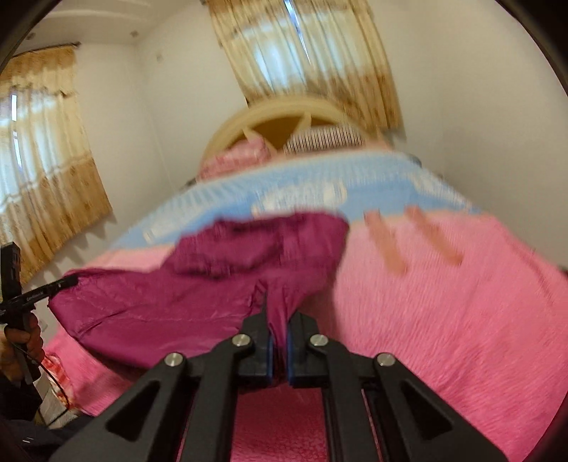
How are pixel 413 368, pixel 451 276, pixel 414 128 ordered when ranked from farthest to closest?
pixel 414 128 > pixel 451 276 > pixel 413 368

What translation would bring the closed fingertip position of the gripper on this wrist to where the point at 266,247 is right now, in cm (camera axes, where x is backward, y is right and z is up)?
(-24.5, -2.0, 2.6)

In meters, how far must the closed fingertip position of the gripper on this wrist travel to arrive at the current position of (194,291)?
0.21

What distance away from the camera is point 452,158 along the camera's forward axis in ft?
4.40

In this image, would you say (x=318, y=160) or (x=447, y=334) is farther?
(x=318, y=160)

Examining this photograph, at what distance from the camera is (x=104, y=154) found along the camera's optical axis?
4.637 feet

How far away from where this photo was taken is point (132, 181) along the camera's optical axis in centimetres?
178.7

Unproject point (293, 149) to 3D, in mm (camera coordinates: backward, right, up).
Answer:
(-1584, 129, 714)

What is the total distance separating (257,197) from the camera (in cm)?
88.0

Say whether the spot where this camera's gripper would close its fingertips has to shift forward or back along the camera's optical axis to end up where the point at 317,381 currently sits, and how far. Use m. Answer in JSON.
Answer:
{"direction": "back", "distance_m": 0.064}

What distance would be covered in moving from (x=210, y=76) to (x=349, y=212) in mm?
2050

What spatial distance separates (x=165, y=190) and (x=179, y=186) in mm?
180

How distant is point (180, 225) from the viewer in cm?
83.2

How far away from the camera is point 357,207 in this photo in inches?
23.22

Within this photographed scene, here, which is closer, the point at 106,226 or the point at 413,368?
the point at 413,368

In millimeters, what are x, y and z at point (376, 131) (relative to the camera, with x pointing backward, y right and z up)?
(-1587, 874, 965)

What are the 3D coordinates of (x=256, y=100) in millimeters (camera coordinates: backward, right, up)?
(-1693, -194, 1298)

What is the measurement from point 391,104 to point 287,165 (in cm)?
117.8

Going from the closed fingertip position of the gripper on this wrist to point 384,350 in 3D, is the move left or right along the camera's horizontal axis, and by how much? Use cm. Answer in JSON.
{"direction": "right", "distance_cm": 13.5}

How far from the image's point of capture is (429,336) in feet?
0.70

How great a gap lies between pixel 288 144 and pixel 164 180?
1.57 meters

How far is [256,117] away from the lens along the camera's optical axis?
1.75 meters

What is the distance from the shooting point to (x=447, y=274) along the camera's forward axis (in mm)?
282

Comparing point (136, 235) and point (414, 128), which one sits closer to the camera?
point (136, 235)

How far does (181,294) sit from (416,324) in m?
0.34

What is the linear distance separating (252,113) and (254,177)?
95.8cm

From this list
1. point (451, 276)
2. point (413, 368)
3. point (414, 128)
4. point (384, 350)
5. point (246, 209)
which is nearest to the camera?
point (413, 368)
